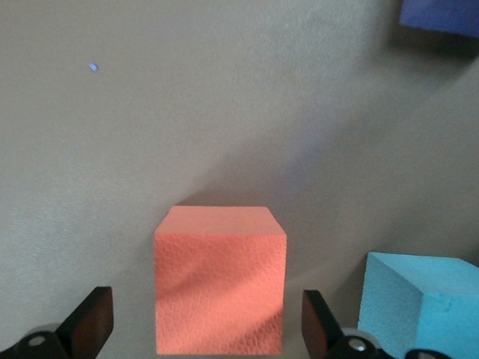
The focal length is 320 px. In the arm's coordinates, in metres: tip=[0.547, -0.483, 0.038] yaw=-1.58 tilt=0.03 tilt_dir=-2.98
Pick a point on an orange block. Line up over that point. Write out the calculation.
Orange block: at (218, 280)
Where the gripper would land: (208, 306)
Gap right in the picture ≈ 0.007 m
Gap up in the picture ≈ 0.020 m
Picture right, in the arm's axes = (cos(yaw), sin(yaw)) = (cos(-1.58), sin(-1.58)) = (-0.009, -1.000)
Picture up, in the arm's axes = (-sin(yaw), cos(yaw)) = (1.000, -0.009)
Move = gap right × picture right + gap up × picture up = 0.007 × (-0.009, -1.000) + 0.020 × (1.000, -0.009) = (0.020, -0.007) m
New position = tip + move = (0.547, -0.483) + (0.020, -0.007) = (0.567, -0.490) m
Distance to move = √(0.020² + (-0.007)²) = 0.021 m
Lined up before moving (within 0.02 m)? 0.021 ≥ 0.02, so no
